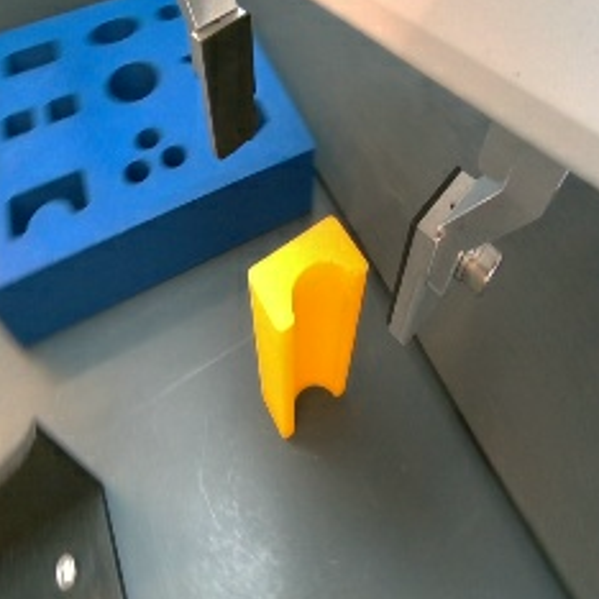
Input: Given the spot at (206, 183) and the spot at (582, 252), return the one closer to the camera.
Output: the spot at (582, 252)
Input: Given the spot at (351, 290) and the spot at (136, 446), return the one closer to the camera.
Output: the spot at (351, 290)
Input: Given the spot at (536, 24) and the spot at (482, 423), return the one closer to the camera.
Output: the spot at (536, 24)
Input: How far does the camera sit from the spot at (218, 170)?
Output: 27.5cm
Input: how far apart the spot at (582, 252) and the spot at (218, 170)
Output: 22.0cm
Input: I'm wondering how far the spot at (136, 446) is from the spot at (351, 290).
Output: 15.6cm
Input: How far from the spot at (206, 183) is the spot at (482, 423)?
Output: 20.9cm
